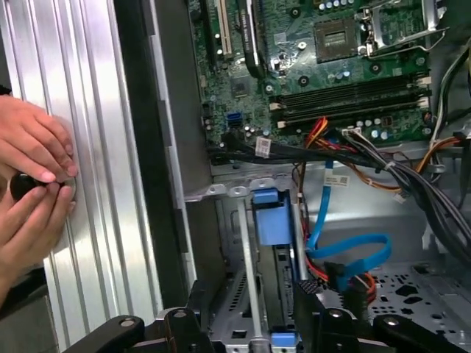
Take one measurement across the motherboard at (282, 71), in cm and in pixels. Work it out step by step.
Actual span ≈ 24.8 cm
Opposite edges: (198, 73), (428, 70)
Apparent span = sqrt((428 - 198)^2 + (73 - 70)^2) = 230 px
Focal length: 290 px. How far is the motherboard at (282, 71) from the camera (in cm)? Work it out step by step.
Depth = focal length * actual span / apparent span = 290 * 24.8 / 230 = 31.3 cm
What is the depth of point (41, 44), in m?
0.408
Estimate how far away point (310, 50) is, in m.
0.320
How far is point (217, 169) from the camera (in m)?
0.365
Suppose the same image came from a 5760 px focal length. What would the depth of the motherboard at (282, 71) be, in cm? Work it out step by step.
Depth = focal length * actual span / apparent span = 5760 * 24.8 / 230 = 621.1 cm
